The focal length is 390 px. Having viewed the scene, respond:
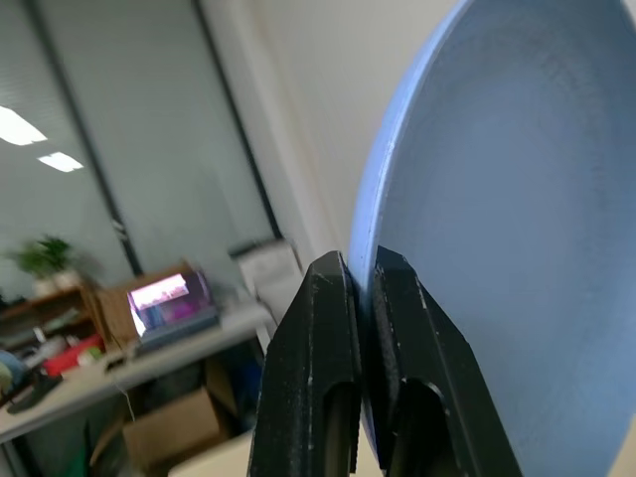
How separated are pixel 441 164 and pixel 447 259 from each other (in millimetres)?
30

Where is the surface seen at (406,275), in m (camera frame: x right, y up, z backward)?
(0.018, -0.007, -0.074)

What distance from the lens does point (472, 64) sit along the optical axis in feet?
0.382

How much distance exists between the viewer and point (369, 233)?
0.252 feet

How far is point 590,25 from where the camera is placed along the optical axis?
13.3 centimetres

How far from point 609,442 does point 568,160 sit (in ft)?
0.378

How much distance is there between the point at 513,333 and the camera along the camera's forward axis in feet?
0.496

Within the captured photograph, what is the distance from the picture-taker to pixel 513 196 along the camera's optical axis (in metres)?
0.141

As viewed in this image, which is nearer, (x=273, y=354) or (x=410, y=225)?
(x=273, y=354)

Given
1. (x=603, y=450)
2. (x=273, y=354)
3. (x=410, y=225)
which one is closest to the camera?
(x=273, y=354)

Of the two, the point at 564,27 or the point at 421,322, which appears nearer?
the point at 421,322

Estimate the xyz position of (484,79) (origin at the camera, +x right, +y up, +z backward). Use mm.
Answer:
(54, 50, -123)

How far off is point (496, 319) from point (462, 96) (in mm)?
81

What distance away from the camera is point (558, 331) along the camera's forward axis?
166 millimetres

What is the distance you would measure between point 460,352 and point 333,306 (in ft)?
0.074

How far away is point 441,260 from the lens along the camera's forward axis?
121 millimetres

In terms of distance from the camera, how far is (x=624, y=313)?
17.3 centimetres

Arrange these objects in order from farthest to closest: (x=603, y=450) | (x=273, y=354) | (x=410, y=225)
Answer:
(x=603, y=450), (x=410, y=225), (x=273, y=354)

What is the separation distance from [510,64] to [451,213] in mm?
55

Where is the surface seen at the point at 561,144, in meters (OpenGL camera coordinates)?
(0.099, 0.037, -0.154)

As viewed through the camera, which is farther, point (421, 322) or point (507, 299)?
point (507, 299)

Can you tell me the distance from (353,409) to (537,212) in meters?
0.127

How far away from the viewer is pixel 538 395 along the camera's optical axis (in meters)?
0.158
